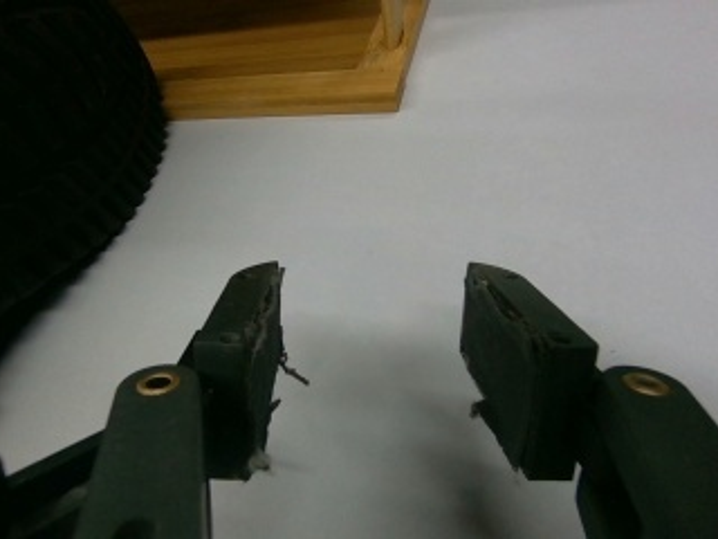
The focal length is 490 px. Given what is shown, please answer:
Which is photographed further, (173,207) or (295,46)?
(295,46)

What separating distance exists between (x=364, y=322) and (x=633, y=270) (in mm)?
76

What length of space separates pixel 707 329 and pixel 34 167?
20.0 cm

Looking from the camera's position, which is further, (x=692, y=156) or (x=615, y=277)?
(x=692, y=156)

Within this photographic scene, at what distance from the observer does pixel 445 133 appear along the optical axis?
7.53 inches

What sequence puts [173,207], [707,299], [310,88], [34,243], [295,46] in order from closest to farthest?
1. [707,299]
2. [34,243]
3. [173,207]
4. [310,88]
5. [295,46]

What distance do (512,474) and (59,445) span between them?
4.51 inches

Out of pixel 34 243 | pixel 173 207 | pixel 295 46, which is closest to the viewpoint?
pixel 34 243

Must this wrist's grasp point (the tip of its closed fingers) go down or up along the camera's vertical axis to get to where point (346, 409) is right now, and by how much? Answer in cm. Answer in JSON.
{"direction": "down", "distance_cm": 3.0}

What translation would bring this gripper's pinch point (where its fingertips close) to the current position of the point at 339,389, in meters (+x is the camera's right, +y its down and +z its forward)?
(-0.008, 0.025, 0.017)

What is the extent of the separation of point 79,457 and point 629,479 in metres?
0.068

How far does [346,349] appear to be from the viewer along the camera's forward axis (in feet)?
0.450

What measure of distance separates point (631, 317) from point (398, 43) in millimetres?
155

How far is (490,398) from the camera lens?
8.7 cm

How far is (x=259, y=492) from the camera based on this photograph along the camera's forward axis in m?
0.116

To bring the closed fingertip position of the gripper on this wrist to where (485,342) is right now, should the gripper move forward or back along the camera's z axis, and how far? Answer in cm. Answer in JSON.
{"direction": "back", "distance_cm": 2.5}

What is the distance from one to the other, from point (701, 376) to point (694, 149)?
8.5cm

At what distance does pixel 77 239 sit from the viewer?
167 mm

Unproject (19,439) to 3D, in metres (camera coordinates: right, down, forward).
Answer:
(-0.098, 0.049, 0.134)

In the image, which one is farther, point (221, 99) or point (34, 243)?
point (221, 99)

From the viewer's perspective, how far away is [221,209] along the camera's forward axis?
18.4cm

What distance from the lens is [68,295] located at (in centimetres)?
16.9

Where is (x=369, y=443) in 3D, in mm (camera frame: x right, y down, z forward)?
(2, 42, 119)

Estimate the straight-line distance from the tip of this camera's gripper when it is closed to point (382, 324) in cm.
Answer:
3.0

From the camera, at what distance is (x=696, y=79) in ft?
0.613

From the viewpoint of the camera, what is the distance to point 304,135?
20.6cm

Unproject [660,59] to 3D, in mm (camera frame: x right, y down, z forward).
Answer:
(119, -83, 198)
